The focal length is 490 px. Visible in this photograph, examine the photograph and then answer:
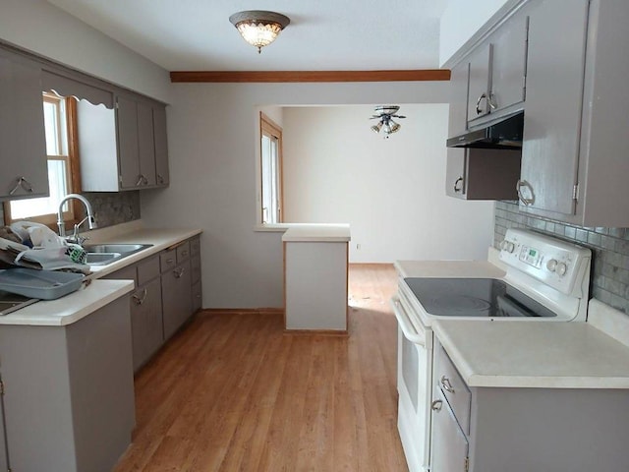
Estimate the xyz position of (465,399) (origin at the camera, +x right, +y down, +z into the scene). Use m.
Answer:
(0.46, 0.50, 1.50)

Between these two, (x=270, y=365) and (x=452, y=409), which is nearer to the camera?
(x=452, y=409)

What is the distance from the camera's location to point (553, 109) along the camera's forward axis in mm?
1482

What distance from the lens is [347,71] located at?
177 inches

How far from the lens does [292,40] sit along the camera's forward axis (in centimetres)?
349

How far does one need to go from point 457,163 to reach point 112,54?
250cm

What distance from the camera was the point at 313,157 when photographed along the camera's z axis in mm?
7281

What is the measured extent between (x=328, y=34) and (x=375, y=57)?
767 mm

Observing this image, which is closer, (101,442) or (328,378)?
(101,442)

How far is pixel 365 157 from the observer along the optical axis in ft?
23.7

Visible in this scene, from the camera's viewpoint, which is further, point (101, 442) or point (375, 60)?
point (375, 60)

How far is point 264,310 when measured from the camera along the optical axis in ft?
16.1

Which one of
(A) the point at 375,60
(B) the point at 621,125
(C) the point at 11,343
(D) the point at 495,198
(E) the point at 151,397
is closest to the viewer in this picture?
(B) the point at 621,125

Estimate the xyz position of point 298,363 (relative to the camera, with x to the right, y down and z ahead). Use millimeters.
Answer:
(-122, 955, 3682)

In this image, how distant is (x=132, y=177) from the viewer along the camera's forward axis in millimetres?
3918

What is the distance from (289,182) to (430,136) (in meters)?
2.17

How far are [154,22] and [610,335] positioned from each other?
295cm

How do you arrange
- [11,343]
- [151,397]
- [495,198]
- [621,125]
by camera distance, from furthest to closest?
[151,397] > [495,198] > [11,343] > [621,125]

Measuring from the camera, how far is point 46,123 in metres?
3.41

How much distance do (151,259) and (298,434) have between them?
1682mm

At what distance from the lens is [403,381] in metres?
2.58

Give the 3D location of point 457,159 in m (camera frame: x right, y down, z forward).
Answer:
(0.75, -0.40, 2.56)

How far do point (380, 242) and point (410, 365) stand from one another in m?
5.02
